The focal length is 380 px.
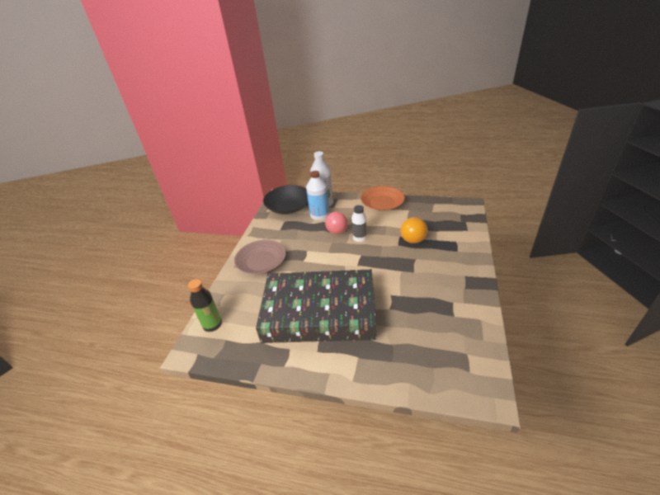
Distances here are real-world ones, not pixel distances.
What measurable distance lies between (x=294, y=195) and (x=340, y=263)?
0.42 metres

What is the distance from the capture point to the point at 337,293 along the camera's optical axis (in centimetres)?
95.3

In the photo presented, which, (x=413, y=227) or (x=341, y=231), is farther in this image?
(x=341, y=231)

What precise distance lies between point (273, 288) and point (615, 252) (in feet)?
7.16

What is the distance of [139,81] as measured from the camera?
204.0cm

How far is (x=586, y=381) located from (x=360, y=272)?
129.7cm

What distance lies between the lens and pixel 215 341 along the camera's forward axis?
94.4cm

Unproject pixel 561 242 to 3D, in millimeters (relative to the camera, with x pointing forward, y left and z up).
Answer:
(2162, -1329, 26)

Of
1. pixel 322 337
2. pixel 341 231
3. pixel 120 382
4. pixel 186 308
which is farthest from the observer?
pixel 186 308

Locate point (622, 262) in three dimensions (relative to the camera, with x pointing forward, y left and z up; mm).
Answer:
(2126, -1651, -86)

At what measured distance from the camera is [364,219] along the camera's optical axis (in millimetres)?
1150

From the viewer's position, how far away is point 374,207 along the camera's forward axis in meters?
1.33

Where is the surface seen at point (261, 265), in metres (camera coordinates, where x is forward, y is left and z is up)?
(1.145, 0.207, -0.054)

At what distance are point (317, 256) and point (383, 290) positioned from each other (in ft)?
0.81

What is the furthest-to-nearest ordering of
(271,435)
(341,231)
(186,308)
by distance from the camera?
(186,308)
(271,435)
(341,231)

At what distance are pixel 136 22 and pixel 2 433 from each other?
6.535ft

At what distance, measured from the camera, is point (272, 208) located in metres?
1.37

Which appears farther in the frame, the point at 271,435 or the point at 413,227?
the point at 271,435

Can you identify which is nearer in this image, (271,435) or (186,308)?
(271,435)

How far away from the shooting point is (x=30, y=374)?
1.89 m

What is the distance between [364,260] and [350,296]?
0.21 metres

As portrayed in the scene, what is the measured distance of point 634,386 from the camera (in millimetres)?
1584

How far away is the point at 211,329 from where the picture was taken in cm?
96.2
